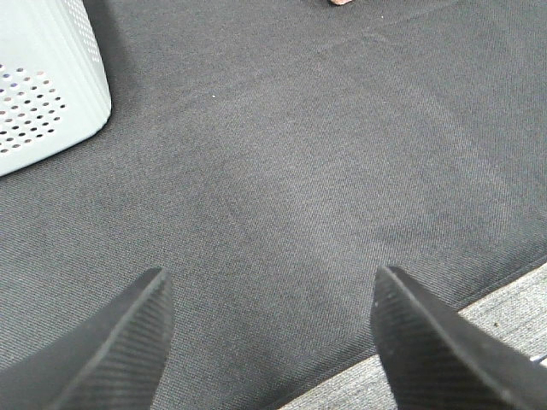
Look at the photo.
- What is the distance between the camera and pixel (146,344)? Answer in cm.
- 9.8 cm
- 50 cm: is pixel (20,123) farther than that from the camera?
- no
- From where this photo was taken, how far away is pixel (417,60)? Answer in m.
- 0.460 m
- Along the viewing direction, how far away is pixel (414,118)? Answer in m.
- 0.421 m
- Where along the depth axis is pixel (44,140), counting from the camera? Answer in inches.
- 14.7 in
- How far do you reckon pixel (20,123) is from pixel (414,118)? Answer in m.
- 0.354 m
